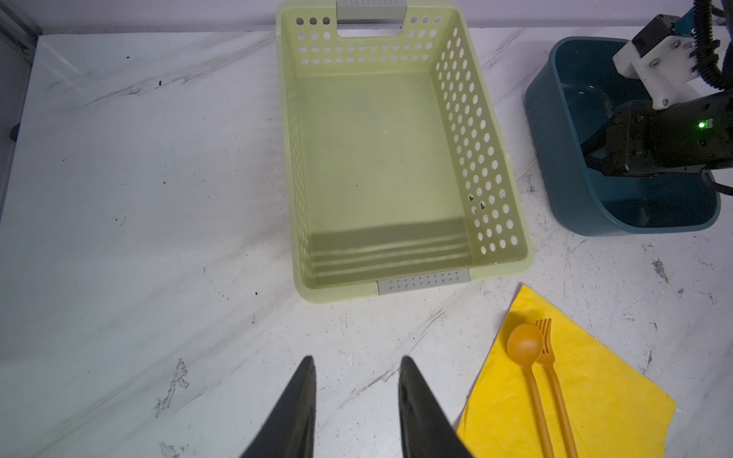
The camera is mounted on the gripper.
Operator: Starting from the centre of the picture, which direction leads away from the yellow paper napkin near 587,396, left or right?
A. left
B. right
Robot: A. left
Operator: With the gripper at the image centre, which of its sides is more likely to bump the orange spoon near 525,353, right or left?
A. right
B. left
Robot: A. right
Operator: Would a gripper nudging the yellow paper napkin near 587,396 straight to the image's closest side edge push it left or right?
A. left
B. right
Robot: B. right
